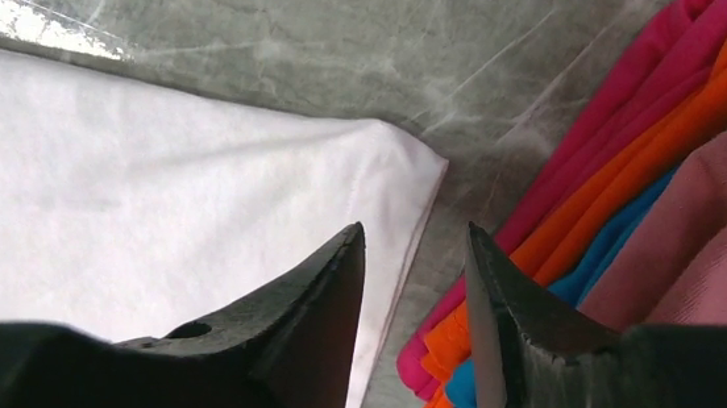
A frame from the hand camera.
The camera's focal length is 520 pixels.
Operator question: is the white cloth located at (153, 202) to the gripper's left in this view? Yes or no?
Yes.
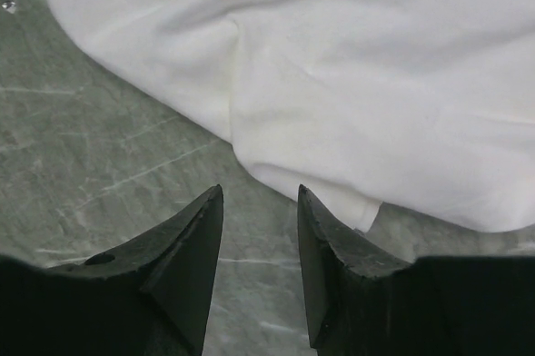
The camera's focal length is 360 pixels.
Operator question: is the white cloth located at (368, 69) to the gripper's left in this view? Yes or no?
No.
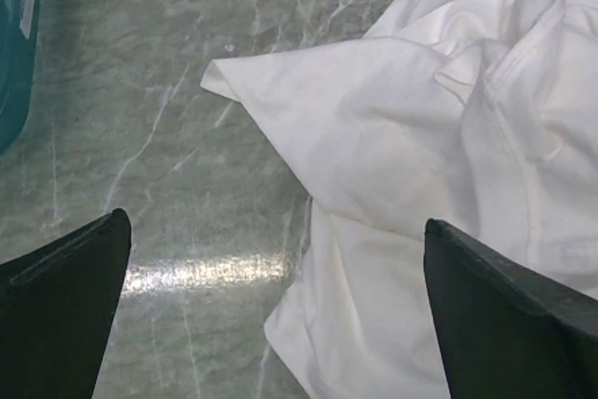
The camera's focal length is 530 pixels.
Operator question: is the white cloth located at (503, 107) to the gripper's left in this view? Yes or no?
No.
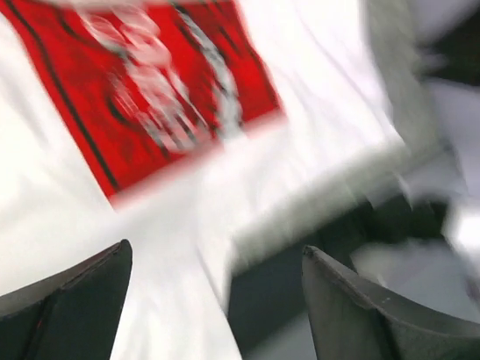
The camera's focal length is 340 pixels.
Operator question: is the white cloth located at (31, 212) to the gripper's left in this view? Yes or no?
Yes.
